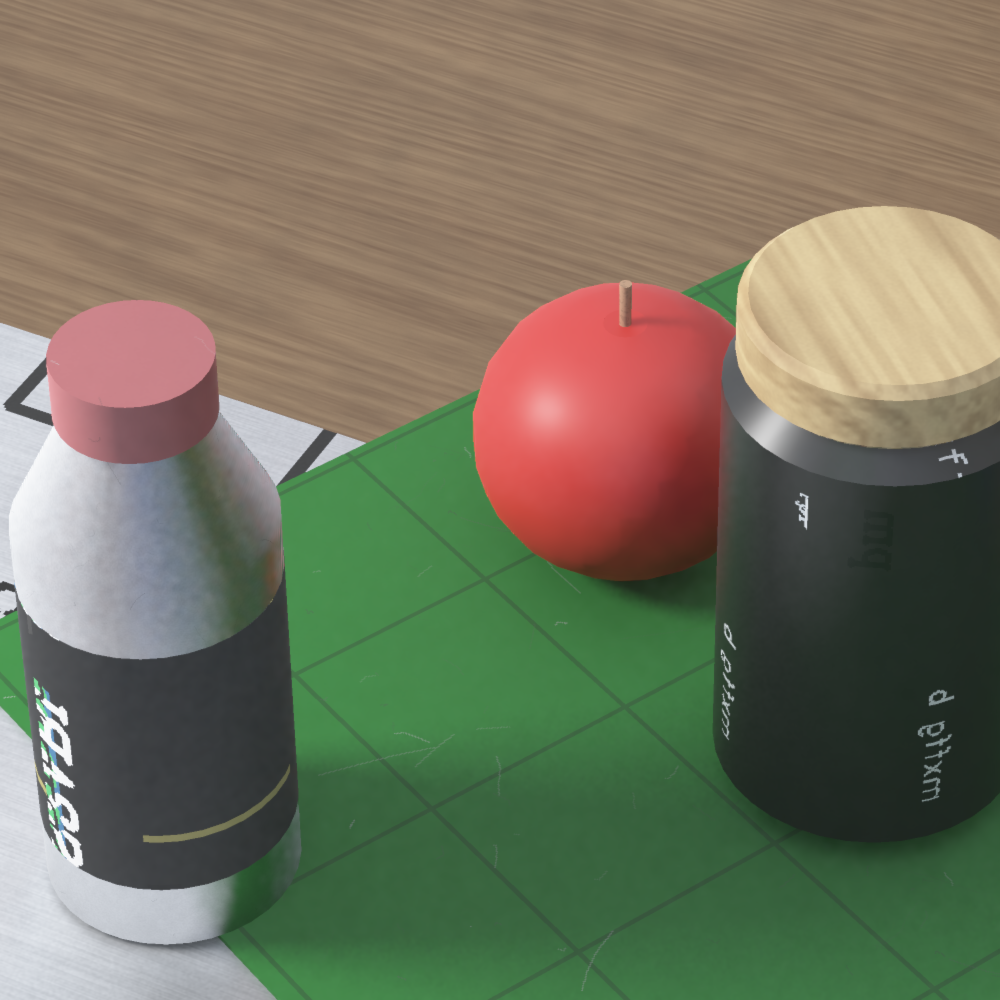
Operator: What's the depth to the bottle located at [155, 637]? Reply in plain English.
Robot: The bottle located at [155, 637] sits 0.808 m from the camera.
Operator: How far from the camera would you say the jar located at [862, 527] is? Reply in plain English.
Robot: The distance between the lens and the jar located at [862, 527] is 0.817 m.
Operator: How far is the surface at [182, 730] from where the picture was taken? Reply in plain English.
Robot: In this image, the depth of the surface at [182, 730] is roughly 0.824 m.
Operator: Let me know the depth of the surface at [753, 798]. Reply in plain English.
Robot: The camera is separated from the surface at [753, 798] by 0.878 m.
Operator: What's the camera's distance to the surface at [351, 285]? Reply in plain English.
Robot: In camera coordinates, the surface at [351, 285] has a depth of 2.533 m.
